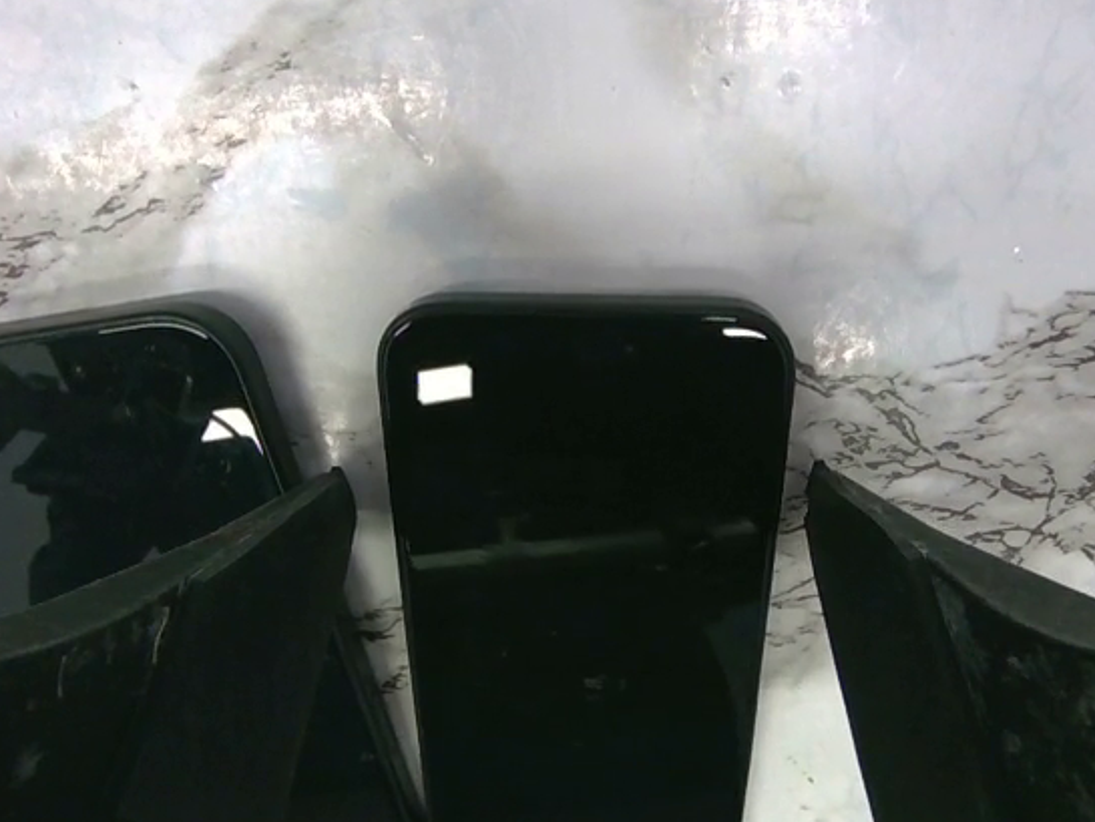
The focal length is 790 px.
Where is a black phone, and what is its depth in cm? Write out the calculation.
Pixel: (589, 445)
Endpoints: (402, 580), (770, 580)
Size in the image = 770 − 402 = 368 px
Real size ≈ 7.1 cm
Depth = focal length × real size ÷ size in the image = 790 × 7.1 ÷ 368 = 15.2 cm
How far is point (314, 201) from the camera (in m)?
0.133
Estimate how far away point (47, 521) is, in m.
0.147
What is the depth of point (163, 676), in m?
0.086
